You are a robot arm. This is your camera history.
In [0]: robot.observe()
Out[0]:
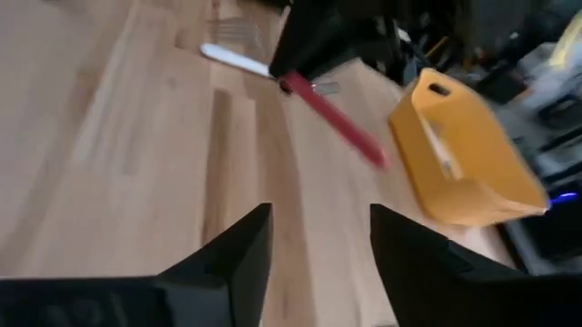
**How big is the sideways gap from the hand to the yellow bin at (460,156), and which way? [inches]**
The TCP must translate sideways to align with the yellow bin at (460,156), by 9.4 inches right.

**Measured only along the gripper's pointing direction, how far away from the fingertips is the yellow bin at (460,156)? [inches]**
Only counting the approach direction, the yellow bin at (460,156) is forward of the fingertip plane by 13.0 inches.

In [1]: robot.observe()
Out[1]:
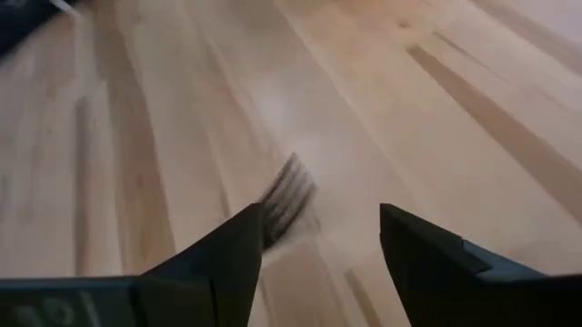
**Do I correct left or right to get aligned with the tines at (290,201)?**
Measured against the claw, the tines at (290,201) lies left.

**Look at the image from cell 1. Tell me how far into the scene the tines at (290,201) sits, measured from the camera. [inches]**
The tines at (290,201) is at a depth of 6.5 inches.

